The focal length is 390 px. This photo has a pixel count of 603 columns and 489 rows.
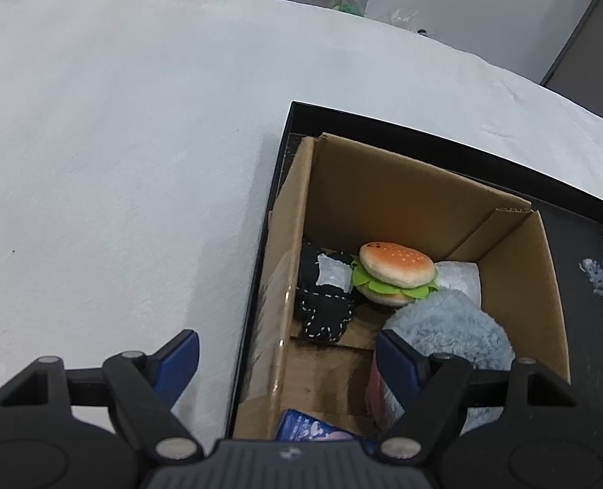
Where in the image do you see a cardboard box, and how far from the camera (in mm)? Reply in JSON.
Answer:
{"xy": [294, 231], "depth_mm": 151}

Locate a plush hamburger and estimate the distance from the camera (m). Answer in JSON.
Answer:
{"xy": [396, 270], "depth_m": 0.204}

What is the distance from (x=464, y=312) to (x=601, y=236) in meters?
0.324

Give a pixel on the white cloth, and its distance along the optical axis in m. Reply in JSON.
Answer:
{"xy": [62, 159], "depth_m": 0.269}

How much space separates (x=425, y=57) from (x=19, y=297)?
556 millimetres

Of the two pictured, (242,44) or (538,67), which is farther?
(538,67)

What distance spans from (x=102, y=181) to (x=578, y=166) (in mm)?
580

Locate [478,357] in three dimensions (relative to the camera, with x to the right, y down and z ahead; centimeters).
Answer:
(8.6, 5.5, 16.7)

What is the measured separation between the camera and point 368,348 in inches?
8.87

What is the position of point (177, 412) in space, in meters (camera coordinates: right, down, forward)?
(-0.070, 0.095, 0.195)

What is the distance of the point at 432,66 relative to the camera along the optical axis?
1.569 ft

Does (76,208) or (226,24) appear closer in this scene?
(76,208)

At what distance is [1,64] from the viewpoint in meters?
0.324

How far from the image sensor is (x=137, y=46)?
0.373 metres

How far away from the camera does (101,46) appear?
363mm

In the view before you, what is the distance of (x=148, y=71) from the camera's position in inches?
13.78

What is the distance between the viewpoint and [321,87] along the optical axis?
386mm

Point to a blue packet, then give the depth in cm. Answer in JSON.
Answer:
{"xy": [314, 429], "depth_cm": 17.0}

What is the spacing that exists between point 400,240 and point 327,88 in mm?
223

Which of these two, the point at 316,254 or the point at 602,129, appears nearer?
the point at 316,254

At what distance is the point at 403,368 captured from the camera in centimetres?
10.8
